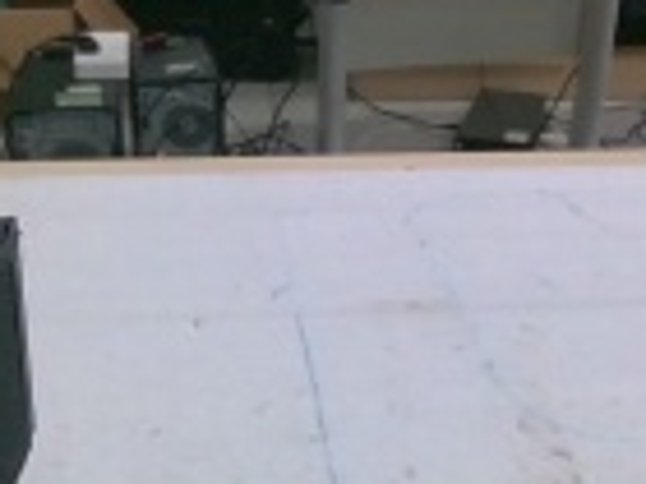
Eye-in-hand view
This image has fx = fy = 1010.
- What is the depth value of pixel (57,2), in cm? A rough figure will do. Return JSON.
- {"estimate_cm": 263}
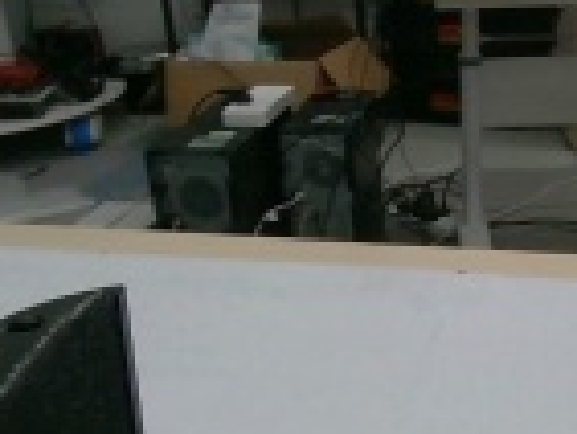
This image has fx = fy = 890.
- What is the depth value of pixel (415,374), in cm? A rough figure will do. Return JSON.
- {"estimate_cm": 36}
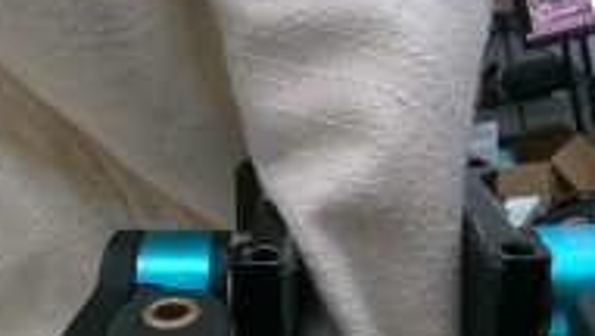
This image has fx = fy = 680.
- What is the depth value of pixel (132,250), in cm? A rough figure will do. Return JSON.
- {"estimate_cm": 9}
